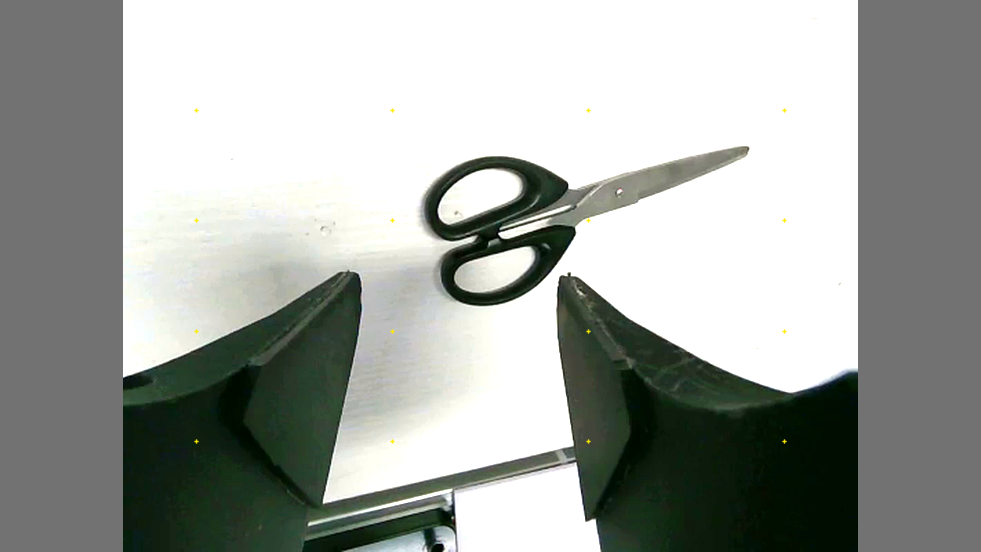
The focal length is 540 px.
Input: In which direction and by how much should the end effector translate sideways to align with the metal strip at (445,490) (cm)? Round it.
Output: left by 1
